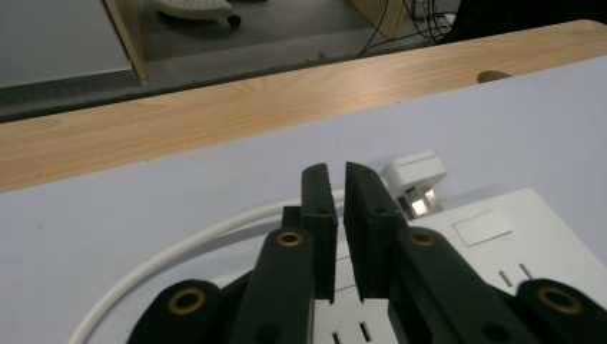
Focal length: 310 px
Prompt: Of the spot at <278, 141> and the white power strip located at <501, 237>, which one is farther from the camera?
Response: spot at <278, 141>

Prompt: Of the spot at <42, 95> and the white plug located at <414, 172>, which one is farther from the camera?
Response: spot at <42, 95>

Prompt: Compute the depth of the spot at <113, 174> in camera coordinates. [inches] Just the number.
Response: 8.1

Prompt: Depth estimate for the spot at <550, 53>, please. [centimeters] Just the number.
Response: 36.8

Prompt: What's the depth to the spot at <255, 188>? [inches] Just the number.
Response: 8.1

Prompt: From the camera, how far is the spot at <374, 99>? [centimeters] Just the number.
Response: 30.2

